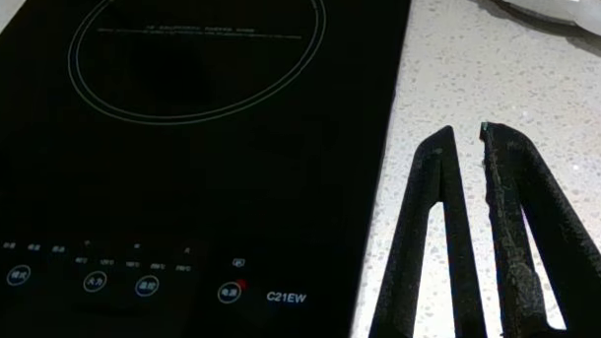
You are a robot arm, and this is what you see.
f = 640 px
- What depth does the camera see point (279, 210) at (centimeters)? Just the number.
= 37.4
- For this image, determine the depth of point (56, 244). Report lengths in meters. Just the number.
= 0.389
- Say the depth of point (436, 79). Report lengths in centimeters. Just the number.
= 42.0
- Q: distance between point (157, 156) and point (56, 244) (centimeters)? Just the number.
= 7.5
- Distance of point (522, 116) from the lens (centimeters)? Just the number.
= 38.8
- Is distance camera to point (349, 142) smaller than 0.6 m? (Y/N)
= Y
